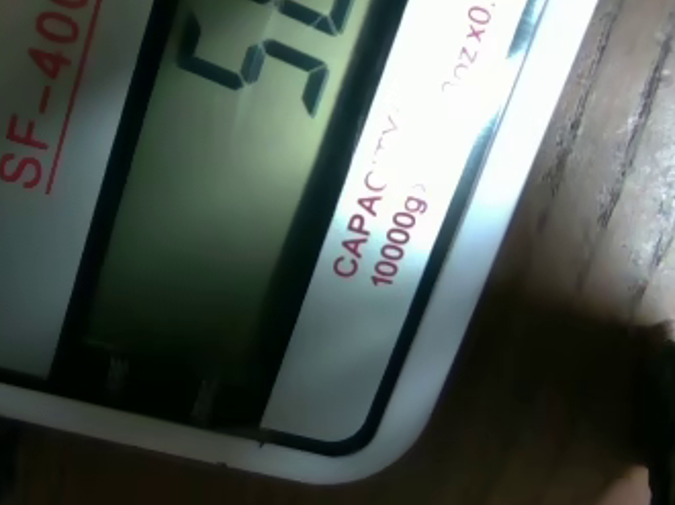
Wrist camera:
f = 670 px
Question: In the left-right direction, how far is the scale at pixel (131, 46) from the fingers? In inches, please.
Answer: Left 0.8 in

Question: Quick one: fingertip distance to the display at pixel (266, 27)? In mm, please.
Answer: 54 mm

